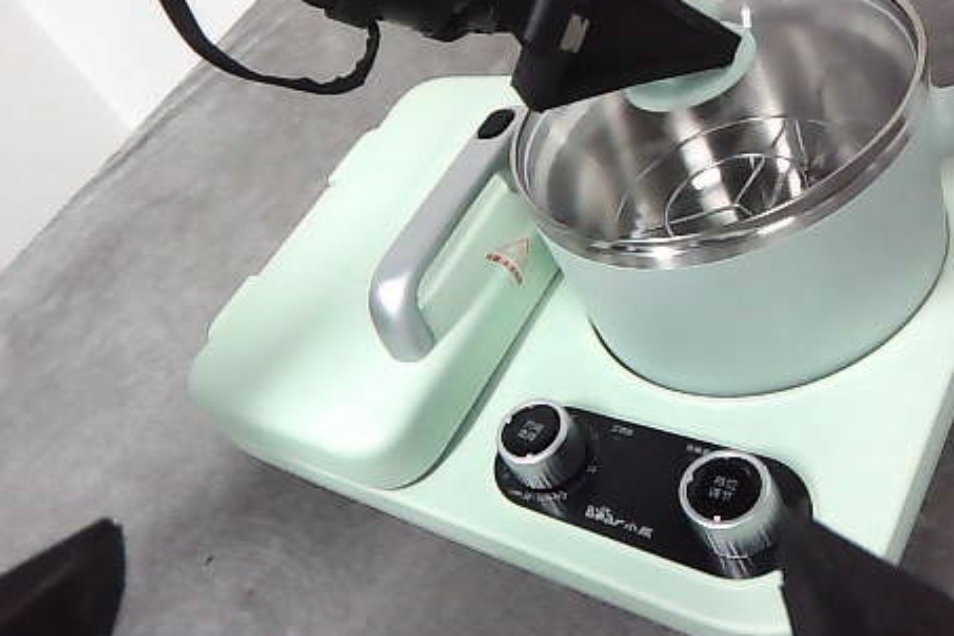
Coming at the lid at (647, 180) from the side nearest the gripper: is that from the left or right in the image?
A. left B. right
A

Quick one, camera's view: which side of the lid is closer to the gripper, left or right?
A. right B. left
B

